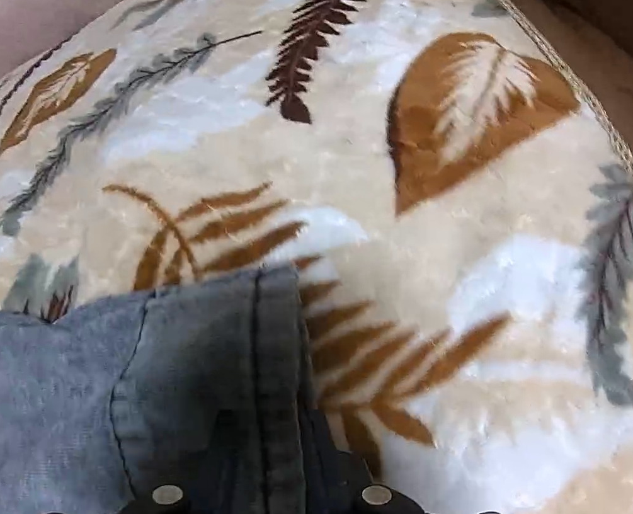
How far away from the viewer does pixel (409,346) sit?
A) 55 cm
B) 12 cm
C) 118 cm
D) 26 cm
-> B)
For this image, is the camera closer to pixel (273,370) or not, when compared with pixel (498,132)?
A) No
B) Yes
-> B)
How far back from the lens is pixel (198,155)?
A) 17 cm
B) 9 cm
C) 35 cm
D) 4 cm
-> A)
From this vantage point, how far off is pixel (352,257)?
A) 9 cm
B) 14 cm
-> B)
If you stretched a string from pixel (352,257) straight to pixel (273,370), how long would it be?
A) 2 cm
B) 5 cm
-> B)
